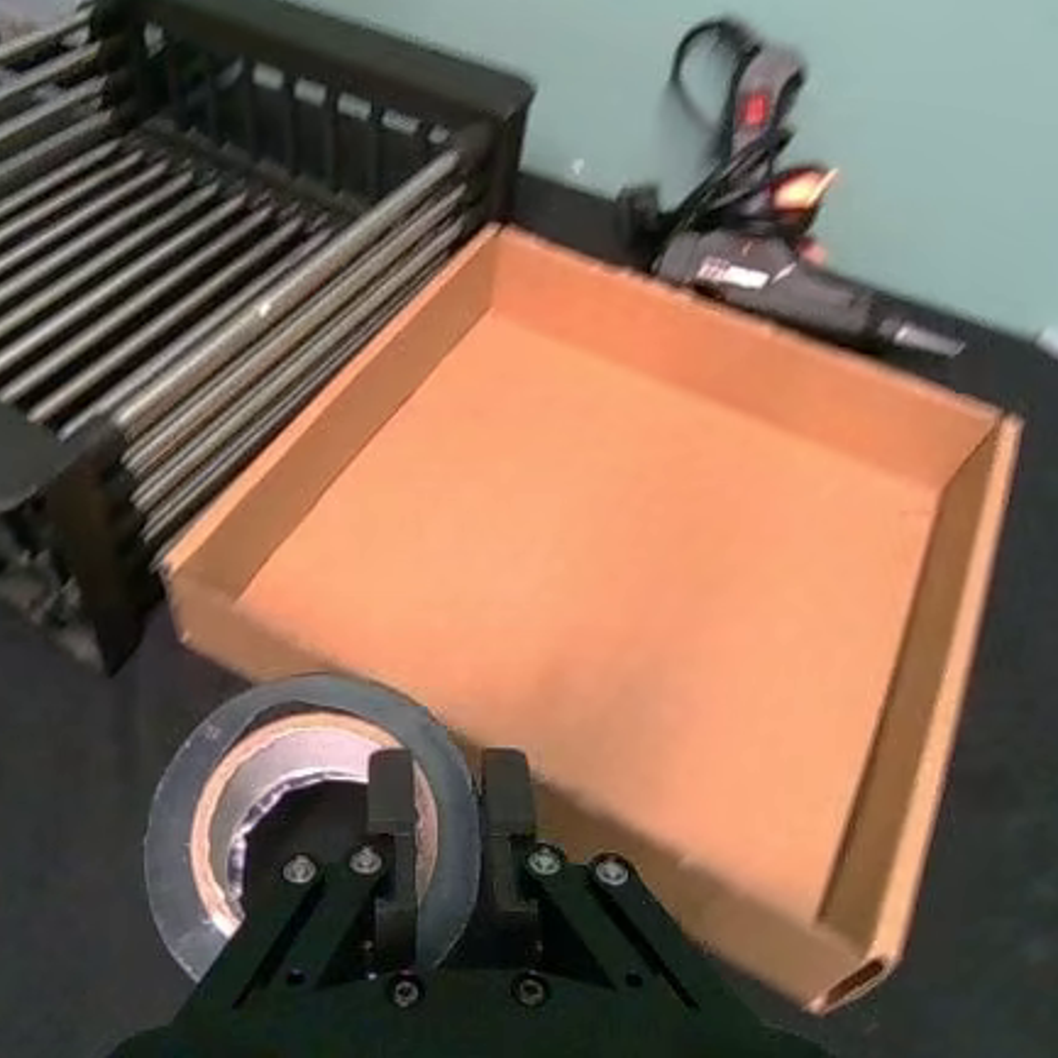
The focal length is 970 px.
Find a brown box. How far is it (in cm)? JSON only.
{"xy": [665, 543], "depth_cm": 32.9}
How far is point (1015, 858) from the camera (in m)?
0.260
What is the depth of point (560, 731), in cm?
28.0
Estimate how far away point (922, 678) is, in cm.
27.0
